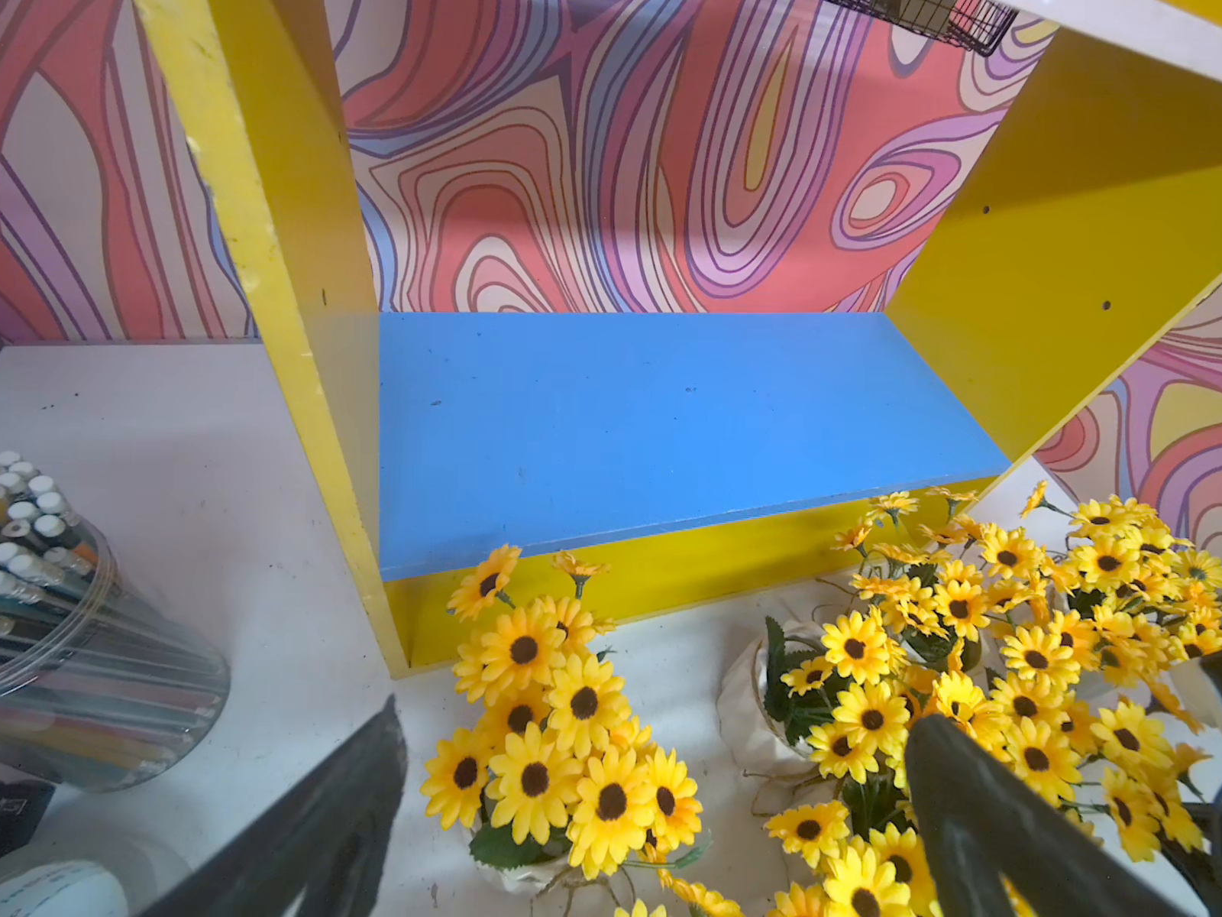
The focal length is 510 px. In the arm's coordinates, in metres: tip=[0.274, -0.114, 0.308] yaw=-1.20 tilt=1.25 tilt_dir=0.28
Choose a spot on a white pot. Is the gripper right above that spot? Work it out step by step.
White pot: pixel (753, 737)
Going straight down, the gripper lands at: (537, 892)
Error right in the picture ≈ 0.139 m
Error up in the picture ≈ 0.083 m
Picture right, in the arm's axes = (cos(yaw), sin(yaw)) = (cos(-1.20), sin(-1.20)) = (0.362, -0.932)
Picture up, in the arm's axes = (-sin(yaw), cos(yaw)) = (0.932, 0.362)
Move = error right · picture right + error up · picture up = 0.139 · (0.362, -0.932) + 0.083 · (0.932, 0.362) = (0.128, -0.100) m
Target = tip + move = (0.274, -0.114) + (0.128, -0.100) = (0.402, -0.214) m
Distance to move = √(0.128² + (-0.100)²) = 0.162 m
Lined up (within 0.02 m)? 0.162 ≥ 0.02, so no
